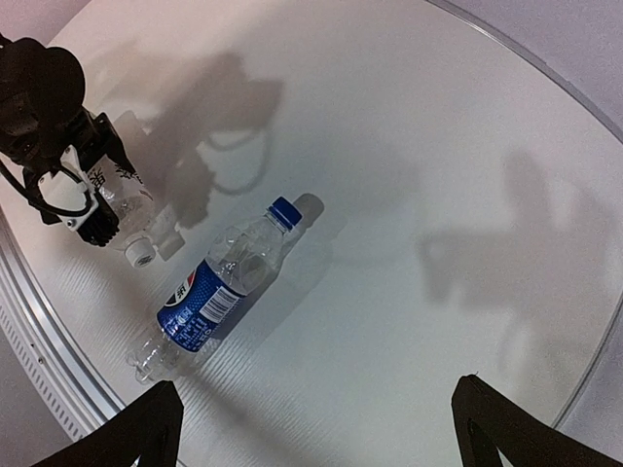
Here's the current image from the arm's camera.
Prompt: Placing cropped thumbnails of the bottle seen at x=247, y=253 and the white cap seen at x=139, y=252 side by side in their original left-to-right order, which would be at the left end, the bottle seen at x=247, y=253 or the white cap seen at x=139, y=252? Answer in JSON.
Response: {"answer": "the white cap"}

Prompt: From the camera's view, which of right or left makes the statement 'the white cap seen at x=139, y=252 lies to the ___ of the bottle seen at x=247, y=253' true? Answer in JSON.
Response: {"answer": "left"}

